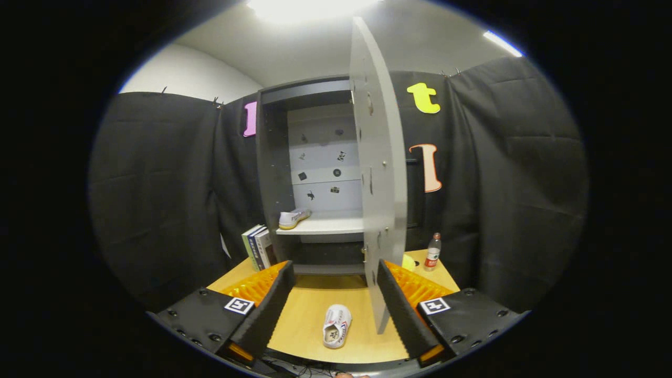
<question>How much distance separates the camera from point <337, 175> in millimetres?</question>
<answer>282 millimetres.</answer>
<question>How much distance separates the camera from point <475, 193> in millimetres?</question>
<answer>262 millimetres.</answer>
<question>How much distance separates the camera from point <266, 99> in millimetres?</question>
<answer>183 millimetres.</answer>
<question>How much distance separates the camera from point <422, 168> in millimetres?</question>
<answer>284 millimetres.</answer>
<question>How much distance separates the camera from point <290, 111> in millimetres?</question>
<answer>256 millimetres.</answer>
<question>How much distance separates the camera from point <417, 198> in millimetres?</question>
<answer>302 millimetres.</answer>
